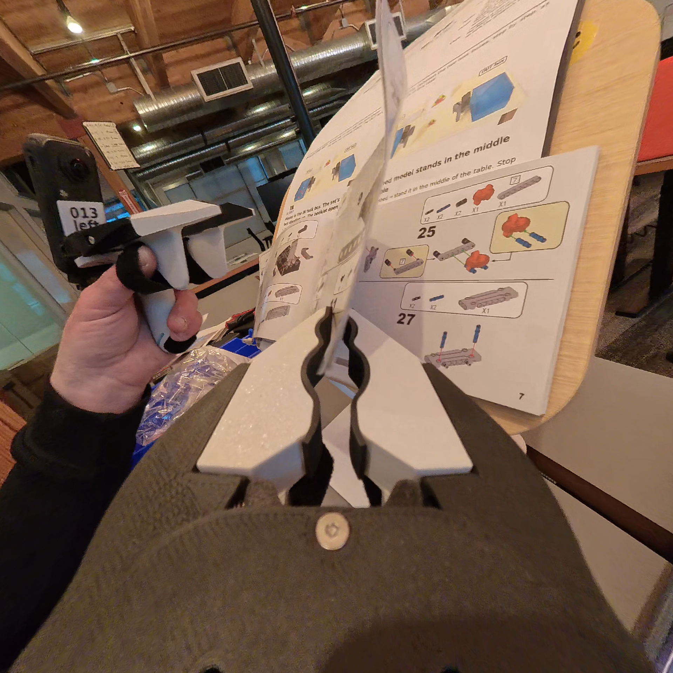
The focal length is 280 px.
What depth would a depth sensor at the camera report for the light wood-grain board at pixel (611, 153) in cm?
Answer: 12.5 cm
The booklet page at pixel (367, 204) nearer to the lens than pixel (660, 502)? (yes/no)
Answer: yes
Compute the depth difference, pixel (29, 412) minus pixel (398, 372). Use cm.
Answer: 244.8 cm
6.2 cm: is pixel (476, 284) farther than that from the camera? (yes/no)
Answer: yes
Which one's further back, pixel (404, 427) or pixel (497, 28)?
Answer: pixel (497, 28)
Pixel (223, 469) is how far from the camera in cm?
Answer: 6.3 cm
